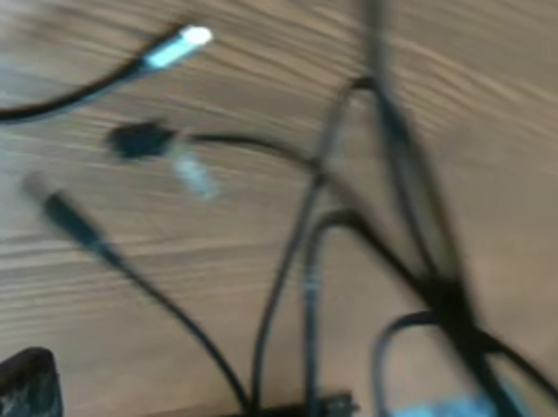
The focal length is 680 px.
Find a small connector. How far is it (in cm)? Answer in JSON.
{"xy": [142, 140], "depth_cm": 34.8}
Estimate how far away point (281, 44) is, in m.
0.36
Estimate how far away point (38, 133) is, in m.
0.31
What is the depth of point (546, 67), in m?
0.51
